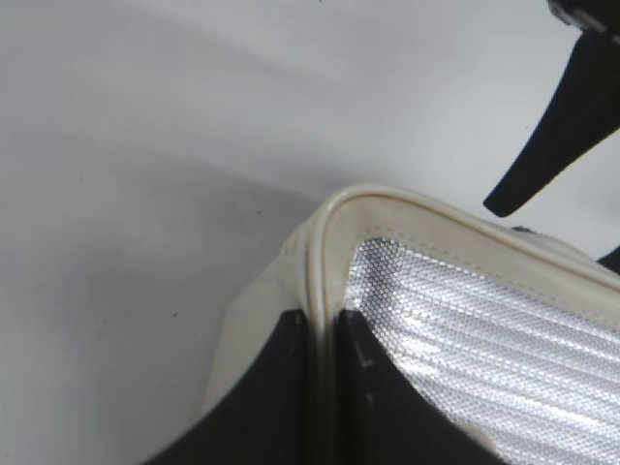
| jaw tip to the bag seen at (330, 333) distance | 11 mm. |
